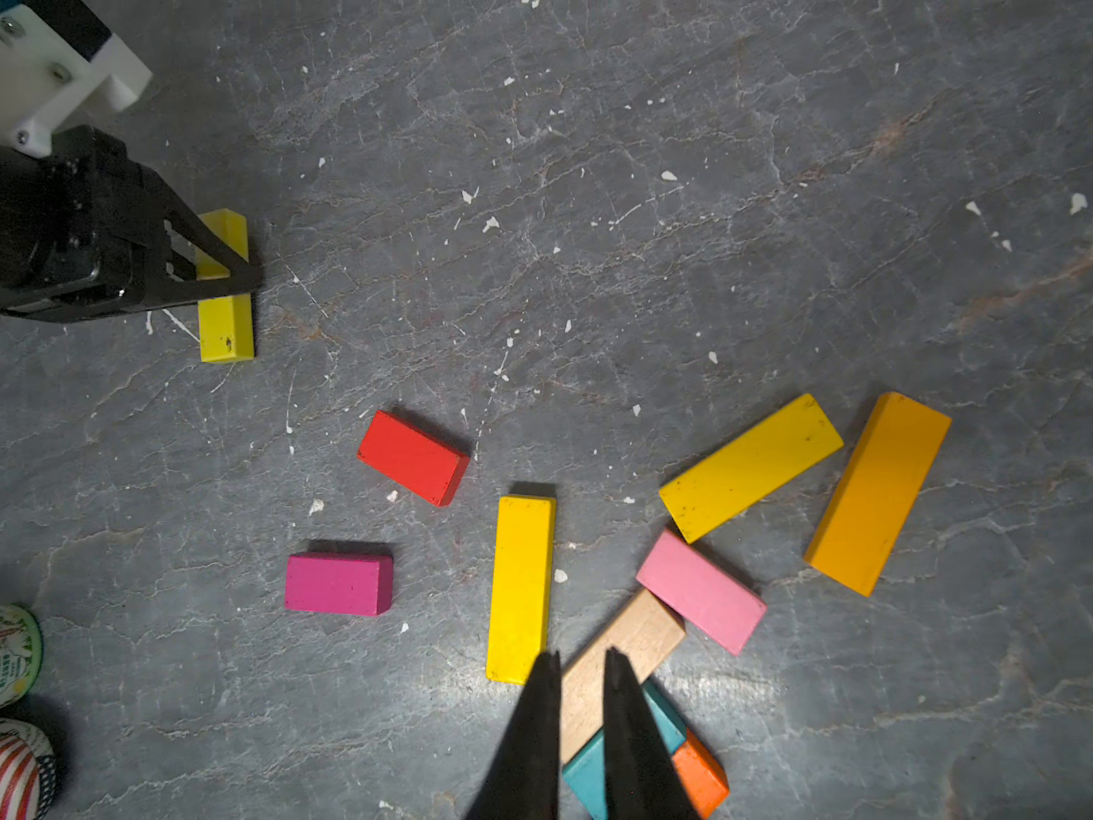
> Ignore everything else; how wide is the short pink block near (700, 591)?
Measured across, the short pink block near (700, 591) comes to 30 millimeters.
> How distant is the teal block near (581, 782) from the short pink block near (700, 591)?
As the crow flies, the short pink block near (700, 591) to the teal block near (581, 782) is 108 millimeters.
> The long amber block near (876, 494) length?
Along its longest axis, the long amber block near (876, 494) measures 91 millimeters.
> How much distance lies between the short red block near (412, 458) and the orange block near (700, 778), point to point?
The short red block near (412, 458) and the orange block near (700, 778) sit about 215 millimeters from each other.
> Using depth, how far is the long tan wooden block near (635, 624) from the long amber block near (876, 494)?
The real-world distance between the long tan wooden block near (635, 624) and the long amber block near (876, 494) is approximately 135 millimeters.
> Measure longest side of the short red block near (412, 458).
Physically, the short red block near (412, 458) is about 62 millimeters in length.
